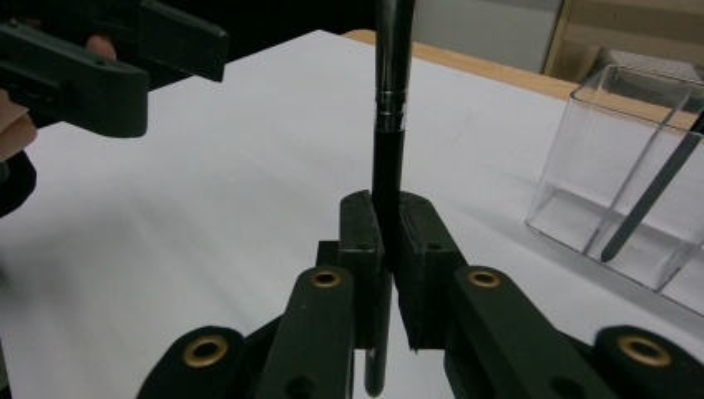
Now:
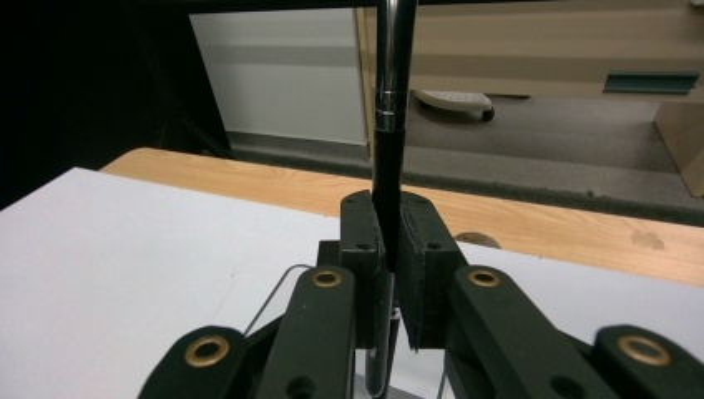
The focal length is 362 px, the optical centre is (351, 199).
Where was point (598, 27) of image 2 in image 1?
out of view
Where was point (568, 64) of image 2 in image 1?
out of view
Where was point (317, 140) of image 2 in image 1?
hidden
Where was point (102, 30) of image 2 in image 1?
out of view
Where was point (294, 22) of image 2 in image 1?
out of view
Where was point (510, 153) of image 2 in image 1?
out of view
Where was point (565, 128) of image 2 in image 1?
out of view
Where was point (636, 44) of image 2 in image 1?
out of view
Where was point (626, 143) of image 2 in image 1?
out of view
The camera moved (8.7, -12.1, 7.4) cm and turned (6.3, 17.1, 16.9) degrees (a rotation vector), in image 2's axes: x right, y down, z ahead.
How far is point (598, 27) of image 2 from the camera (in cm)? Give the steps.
In image 1: out of view, so can't triangulate
Depth ≈ 104.3 cm
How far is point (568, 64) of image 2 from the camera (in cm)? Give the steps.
In image 1: out of view, so can't triangulate
Depth ≈ 112.7 cm
